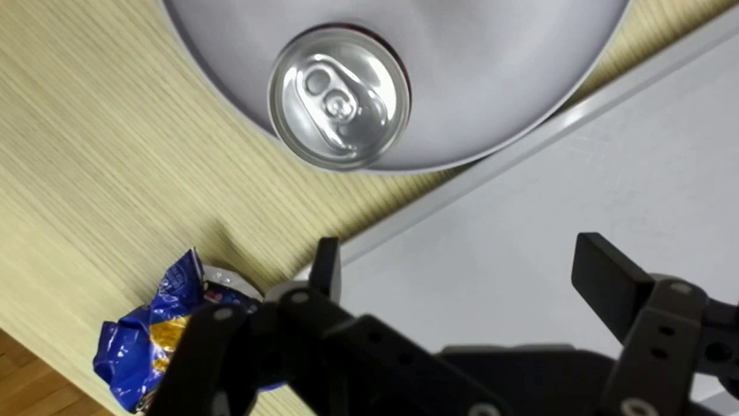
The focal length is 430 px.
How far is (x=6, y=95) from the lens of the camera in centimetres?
26.9

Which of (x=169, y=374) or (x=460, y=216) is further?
(x=460, y=216)

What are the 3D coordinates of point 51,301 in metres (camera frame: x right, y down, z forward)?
(-0.234, 0.069, 0.324)

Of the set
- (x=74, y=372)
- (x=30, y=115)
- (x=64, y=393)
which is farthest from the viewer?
(x=64, y=393)

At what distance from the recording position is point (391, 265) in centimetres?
30.9

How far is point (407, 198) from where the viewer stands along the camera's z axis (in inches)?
11.53

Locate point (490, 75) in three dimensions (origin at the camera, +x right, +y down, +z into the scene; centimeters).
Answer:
(7.3, -7.9, 25.9)

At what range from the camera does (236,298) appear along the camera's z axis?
295mm

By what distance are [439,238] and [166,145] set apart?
19.0 centimetres

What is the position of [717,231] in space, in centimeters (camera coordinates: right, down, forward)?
(24.2, 1.6, 29.9)

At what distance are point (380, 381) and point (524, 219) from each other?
23.8 cm

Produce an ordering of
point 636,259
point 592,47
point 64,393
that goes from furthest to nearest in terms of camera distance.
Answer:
point 64,393 > point 636,259 > point 592,47

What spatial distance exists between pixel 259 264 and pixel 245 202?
0.156ft

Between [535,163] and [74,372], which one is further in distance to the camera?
[74,372]

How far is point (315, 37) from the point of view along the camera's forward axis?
6.18 inches

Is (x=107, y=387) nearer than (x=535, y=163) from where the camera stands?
No

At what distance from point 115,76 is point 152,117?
30 millimetres

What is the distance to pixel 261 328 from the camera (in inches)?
4.28

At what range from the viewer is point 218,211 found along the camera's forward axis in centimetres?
29.7

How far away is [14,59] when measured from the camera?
0.856 feet

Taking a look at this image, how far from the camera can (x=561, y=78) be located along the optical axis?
0.253 m

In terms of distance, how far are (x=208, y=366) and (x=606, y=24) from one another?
0.263 meters

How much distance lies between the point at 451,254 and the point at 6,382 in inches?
62.74
